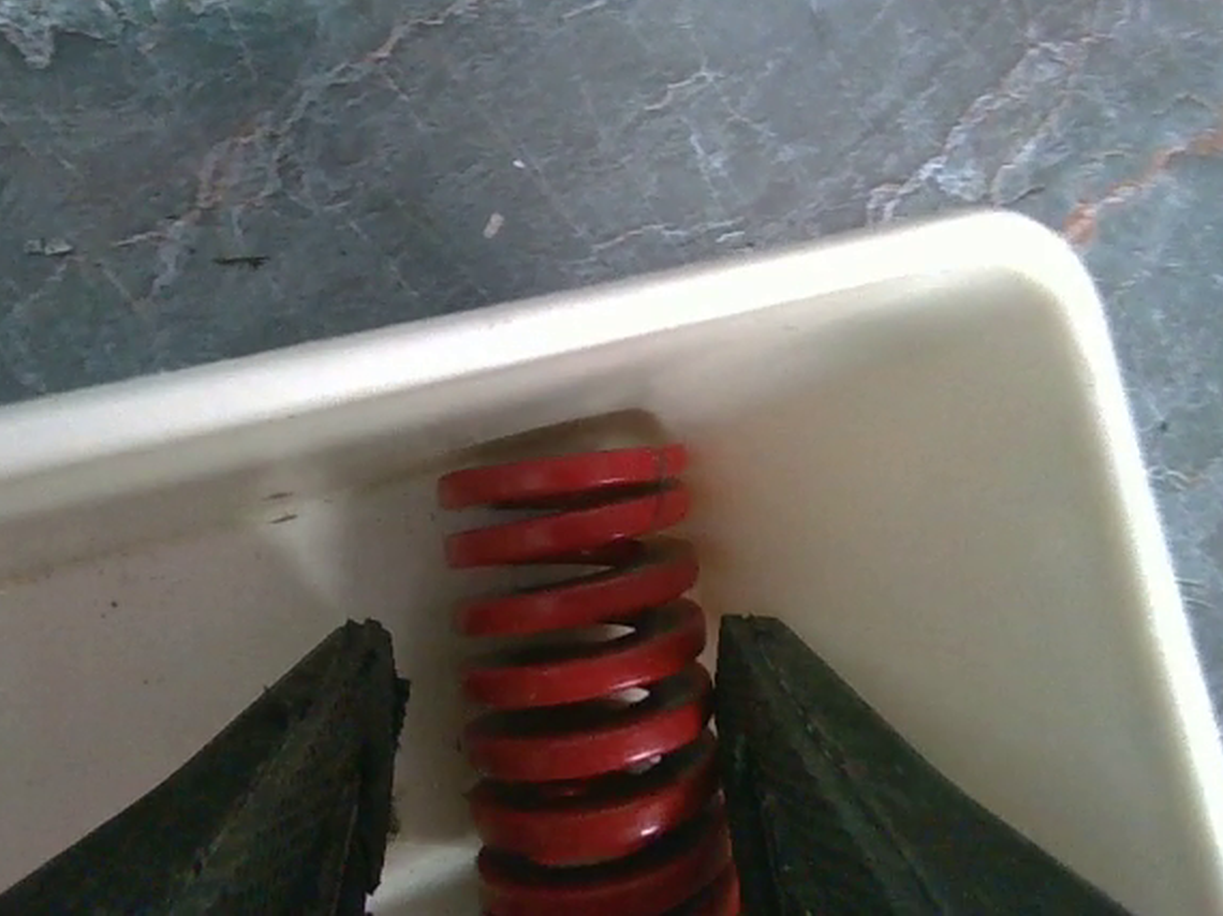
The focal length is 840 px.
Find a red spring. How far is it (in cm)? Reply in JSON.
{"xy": [597, 809], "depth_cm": 8.2}
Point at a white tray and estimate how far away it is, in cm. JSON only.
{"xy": [97, 567], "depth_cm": 9.8}
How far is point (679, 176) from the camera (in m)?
0.131
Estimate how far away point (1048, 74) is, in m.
0.157
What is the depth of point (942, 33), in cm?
15.1
